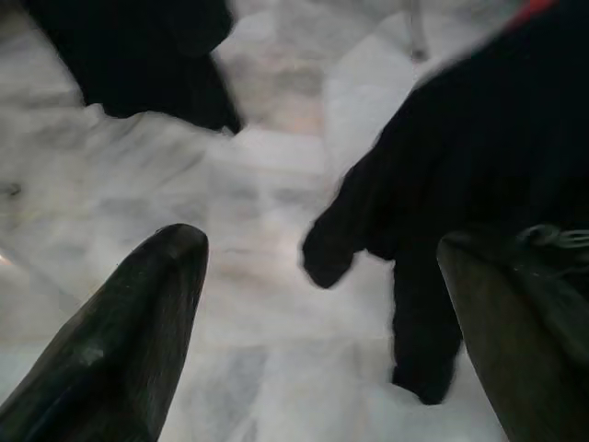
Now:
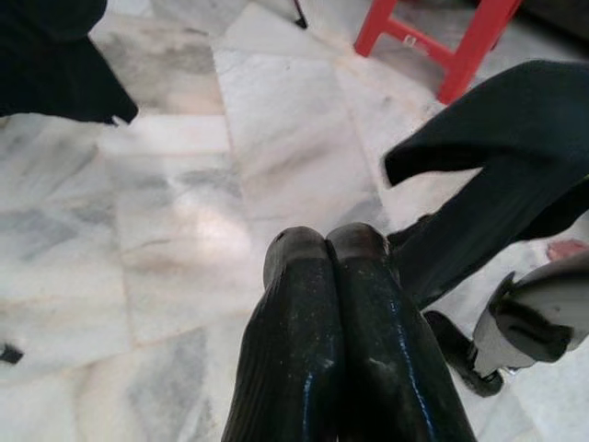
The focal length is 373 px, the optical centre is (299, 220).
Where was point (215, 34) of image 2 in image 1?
[330, 61]
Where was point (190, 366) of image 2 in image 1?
[245, 381]
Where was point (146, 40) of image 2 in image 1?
[266, 61]
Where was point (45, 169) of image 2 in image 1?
[157, 166]
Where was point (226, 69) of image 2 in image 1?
[335, 96]
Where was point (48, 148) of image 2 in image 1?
[163, 148]
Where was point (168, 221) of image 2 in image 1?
[253, 233]
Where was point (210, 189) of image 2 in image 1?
[298, 208]
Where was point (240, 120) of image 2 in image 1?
[340, 146]
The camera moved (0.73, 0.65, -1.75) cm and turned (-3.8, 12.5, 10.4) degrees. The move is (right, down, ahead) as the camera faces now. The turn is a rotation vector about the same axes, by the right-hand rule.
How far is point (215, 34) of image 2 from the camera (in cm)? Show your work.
Match in image 1: (330, 61)
Lens distortion: small
Without the rotation = (330, 61) rotated by (3.8, -12.5, -10.4) degrees = (215, 33)
Shift in y = 33 - 34 = -1 px, too small to triangulate
Depth ~ 104.6 cm
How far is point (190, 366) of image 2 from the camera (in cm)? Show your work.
Match in image 1: (245, 381)
Lens distortion: small
Without the rotation = (245, 381) rotated by (3.8, -12.5, -10.4) degrees = (190, 374)
Shift in y = 374 - 366 = 8 px, too small to triangulate
Depth ~ 71.5 cm
